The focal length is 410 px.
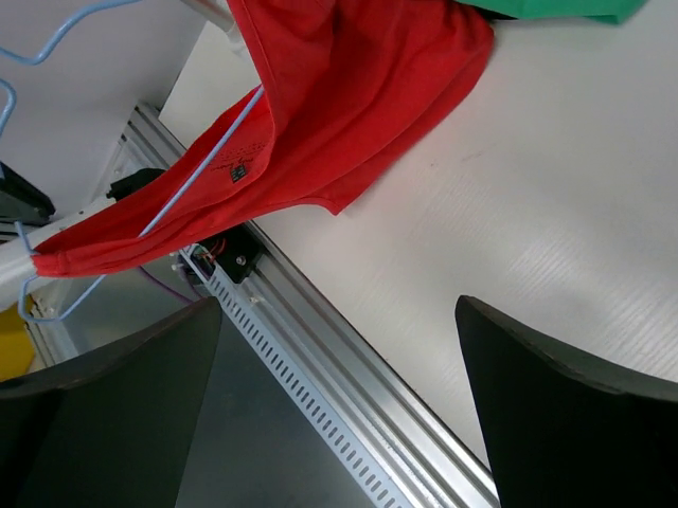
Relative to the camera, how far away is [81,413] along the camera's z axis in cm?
7.2

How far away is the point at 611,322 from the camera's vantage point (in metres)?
0.36

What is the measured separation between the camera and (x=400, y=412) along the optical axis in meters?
0.46

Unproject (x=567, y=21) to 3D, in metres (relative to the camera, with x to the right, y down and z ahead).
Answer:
(0.217, -0.228, 0.391)

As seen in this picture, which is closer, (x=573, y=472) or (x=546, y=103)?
(x=573, y=472)

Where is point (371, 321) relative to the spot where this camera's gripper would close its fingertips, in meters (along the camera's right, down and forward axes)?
(0.038, 0.054, 0.334)

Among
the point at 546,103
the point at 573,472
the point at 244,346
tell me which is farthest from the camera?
the point at 244,346

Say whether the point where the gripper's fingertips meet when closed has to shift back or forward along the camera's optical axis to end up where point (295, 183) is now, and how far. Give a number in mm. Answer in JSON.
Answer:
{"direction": "forward", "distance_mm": 251}

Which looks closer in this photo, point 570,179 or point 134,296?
point 570,179

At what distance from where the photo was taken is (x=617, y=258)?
0.36 meters

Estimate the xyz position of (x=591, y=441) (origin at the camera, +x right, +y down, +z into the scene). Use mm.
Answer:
(43, 31, 70)

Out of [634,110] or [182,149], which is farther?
[182,149]

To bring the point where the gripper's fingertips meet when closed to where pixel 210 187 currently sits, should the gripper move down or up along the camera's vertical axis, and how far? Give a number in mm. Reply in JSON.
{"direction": "up", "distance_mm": 80}

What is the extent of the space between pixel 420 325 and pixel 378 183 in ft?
0.56

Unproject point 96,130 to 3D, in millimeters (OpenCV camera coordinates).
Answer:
(-434, -230, 731)

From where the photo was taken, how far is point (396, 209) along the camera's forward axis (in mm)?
473

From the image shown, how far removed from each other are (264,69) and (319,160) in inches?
5.14

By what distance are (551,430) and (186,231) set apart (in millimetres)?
333

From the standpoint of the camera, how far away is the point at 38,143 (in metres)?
0.68

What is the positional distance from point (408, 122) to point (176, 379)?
37.1 cm

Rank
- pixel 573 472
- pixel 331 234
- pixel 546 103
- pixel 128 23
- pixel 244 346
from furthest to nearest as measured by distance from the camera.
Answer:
pixel 128 23
pixel 244 346
pixel 331 234
pixel 546 103
pixel 573 472

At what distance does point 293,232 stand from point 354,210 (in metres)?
0.09

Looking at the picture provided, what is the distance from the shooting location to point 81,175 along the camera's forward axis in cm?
76.1

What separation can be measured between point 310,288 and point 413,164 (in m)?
0.20

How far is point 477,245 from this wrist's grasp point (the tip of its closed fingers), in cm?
31.2

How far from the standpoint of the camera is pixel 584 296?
0.37 m

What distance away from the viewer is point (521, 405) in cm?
9.7
